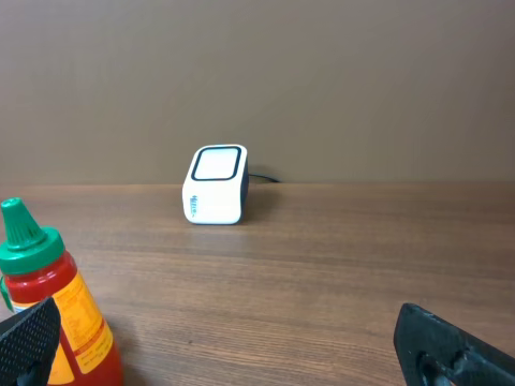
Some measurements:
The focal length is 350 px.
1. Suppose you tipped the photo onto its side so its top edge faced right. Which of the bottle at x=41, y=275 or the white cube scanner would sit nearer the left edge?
the bottle
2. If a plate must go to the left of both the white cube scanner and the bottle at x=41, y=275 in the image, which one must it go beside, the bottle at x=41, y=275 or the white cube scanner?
the bottle
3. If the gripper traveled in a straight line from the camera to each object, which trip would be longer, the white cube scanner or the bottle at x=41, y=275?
the white cube scanner
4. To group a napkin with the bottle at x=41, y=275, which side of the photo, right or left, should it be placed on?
left
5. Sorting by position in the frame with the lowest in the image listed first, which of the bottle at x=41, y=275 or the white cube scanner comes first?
the bottle
